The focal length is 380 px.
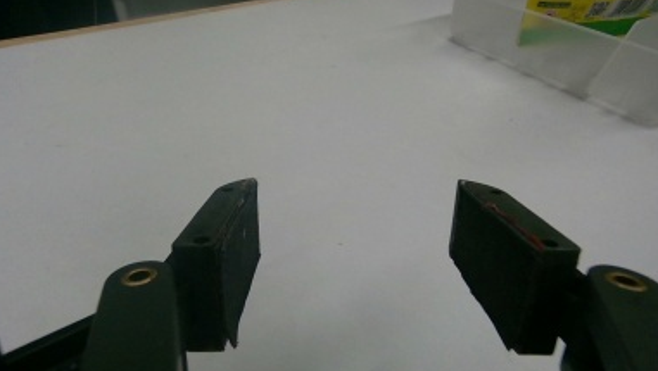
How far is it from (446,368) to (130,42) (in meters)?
0.37

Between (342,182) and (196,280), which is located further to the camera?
(342,182)

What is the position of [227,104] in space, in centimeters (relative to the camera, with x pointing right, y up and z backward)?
(-7.7, 6.1, -27.9)

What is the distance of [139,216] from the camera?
0.20m

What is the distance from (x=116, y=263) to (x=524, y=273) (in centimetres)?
17.1

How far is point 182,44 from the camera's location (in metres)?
0.35

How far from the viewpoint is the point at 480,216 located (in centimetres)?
8.8

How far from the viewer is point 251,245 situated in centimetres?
9.3

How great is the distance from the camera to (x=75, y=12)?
1.48 m

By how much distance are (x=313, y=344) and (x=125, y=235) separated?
10.9 cm

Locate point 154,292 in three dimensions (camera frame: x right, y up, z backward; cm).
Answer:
(-3.0, -1.8, -6.3)

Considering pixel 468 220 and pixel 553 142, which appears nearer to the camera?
pixel 468 220

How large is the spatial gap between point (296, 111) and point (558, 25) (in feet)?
0.73

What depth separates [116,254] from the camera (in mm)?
176

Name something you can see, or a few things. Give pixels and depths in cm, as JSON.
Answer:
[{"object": "container", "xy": [584, 57], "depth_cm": 30.1}]

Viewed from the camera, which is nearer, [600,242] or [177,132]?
[600,242]

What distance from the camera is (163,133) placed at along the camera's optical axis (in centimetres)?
24.8

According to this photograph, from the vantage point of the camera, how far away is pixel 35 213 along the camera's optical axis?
0.19 metres
